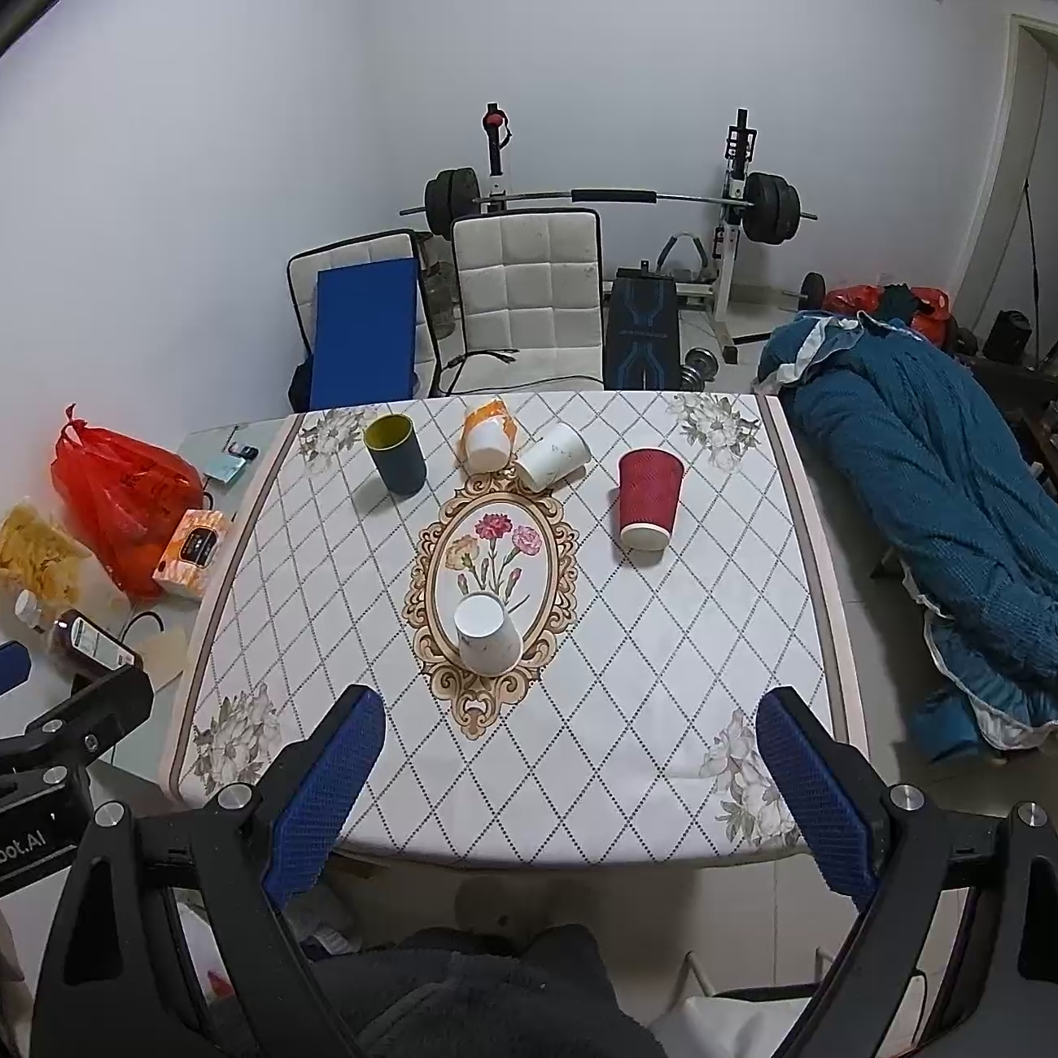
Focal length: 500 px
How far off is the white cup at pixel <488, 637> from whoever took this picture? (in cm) It's roughly 49.3cm from the lens.
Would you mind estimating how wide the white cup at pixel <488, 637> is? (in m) I'd estimate 0.063m.
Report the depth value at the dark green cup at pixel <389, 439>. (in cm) Estimated at 66.7cm.
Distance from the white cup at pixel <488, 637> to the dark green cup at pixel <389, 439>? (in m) Roughly 0.347m.
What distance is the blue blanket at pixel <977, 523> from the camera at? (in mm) That's 989mm.
